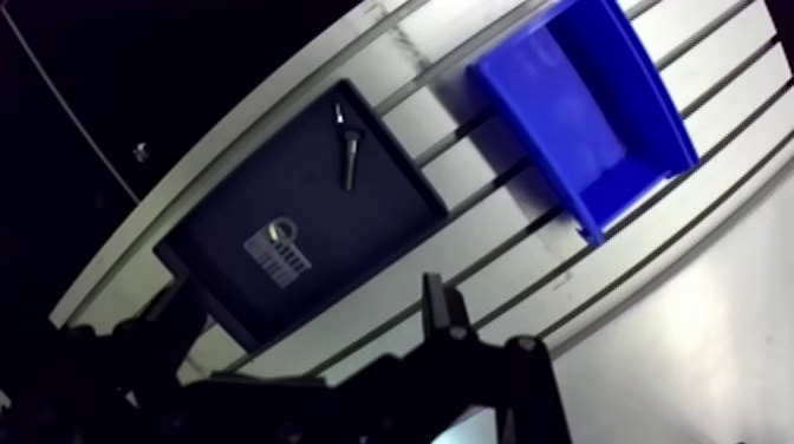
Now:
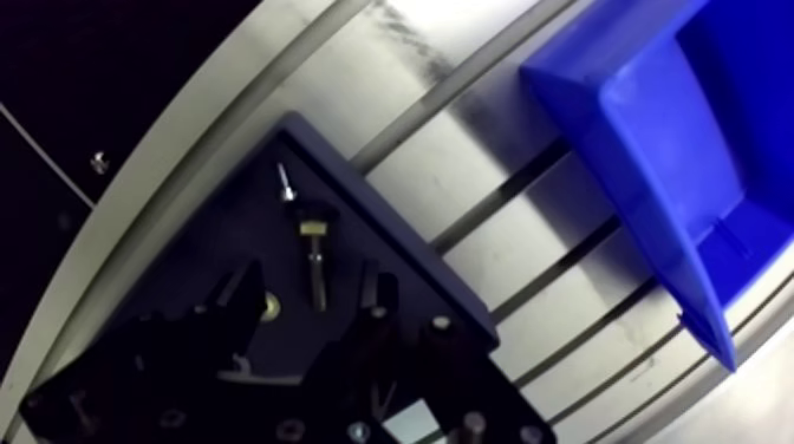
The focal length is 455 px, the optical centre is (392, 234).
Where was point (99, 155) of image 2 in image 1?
[142, 145]
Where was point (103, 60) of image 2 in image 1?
[155, 61]
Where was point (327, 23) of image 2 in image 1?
[368, 36]
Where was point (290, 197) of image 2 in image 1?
[340, 121]
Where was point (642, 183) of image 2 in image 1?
[510, 108]
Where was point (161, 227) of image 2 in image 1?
[258, 138]
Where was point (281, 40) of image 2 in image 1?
[343, 42]
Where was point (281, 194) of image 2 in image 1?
[335, 119]
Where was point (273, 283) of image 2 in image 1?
[319, 176]
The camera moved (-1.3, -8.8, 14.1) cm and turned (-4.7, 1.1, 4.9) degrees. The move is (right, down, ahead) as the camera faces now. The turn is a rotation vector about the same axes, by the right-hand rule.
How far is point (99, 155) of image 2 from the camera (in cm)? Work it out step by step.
Match in image 1: (142, 145)
Lens distortion: too large to triangulate
Estimated depth ≈ 108.6 cm
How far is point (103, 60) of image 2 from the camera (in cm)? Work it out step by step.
Match in image 1: (155, 61)
Lens distortion: too large to triangulate
Estimated depth ≈ 96.7 cm
